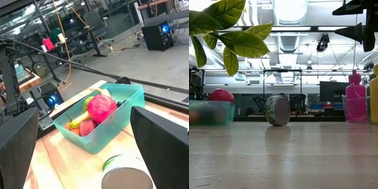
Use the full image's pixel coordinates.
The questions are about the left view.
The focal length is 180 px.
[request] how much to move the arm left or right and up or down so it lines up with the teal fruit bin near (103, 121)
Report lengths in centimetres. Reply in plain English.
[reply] 7.1 cm right and 19.3 cm down to line up with the teal fruit bin near (103, 121).
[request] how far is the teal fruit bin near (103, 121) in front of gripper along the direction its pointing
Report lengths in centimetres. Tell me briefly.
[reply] 31.0 cm or so.
